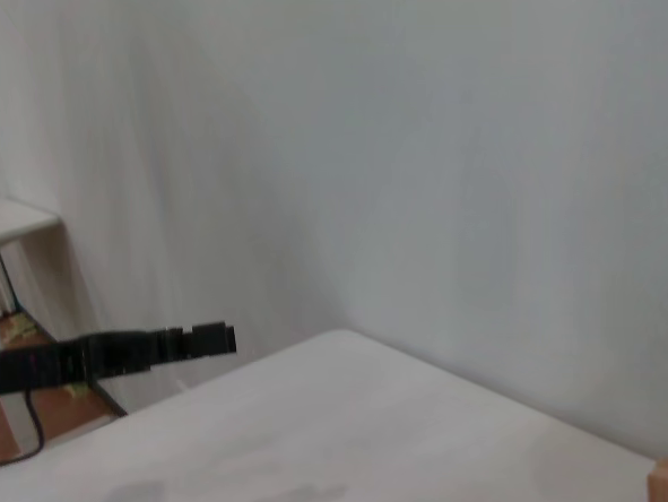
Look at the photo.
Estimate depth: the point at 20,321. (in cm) 279.9 cm.
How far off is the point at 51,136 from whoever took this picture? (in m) 1.624 m.
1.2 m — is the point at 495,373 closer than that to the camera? Yes.
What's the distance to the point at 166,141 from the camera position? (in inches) 43.3 in.
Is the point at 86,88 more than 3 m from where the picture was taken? No.
